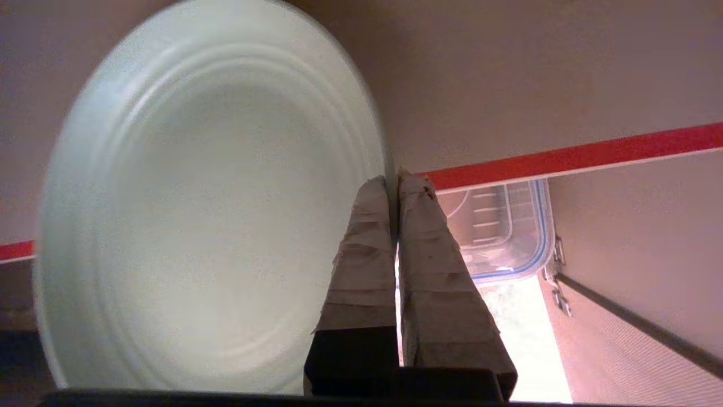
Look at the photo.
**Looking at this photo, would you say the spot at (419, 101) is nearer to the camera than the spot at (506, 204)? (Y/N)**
Y

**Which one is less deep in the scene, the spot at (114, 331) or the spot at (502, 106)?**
spot at (502, 106)

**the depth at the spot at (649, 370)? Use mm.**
235

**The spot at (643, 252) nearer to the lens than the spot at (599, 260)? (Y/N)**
Y

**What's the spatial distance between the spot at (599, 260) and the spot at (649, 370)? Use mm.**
83

